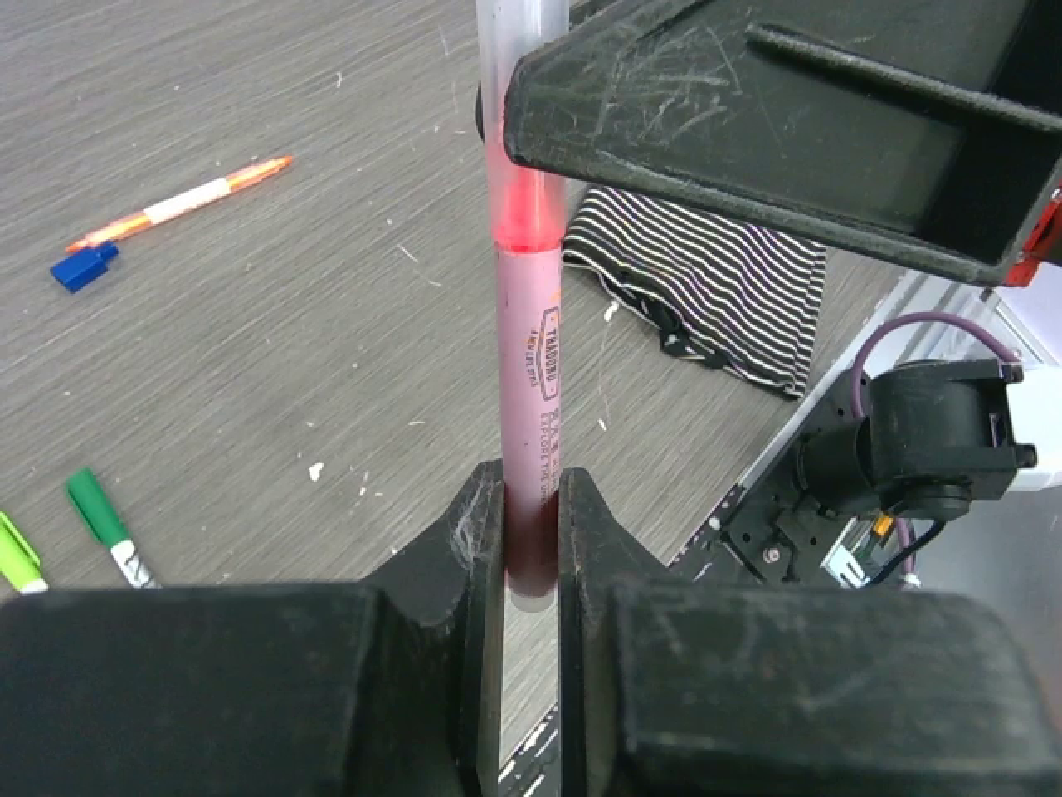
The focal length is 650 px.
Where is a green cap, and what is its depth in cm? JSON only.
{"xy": [87, 493], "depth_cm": 31.6}
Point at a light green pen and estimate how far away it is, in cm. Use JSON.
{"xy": [27, 573], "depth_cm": 29.9}
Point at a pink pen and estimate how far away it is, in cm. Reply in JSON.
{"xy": [528, 215], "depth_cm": 9.8}
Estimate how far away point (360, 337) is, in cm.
39.7
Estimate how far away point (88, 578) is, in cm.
31.4
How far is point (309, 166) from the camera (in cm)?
41.8
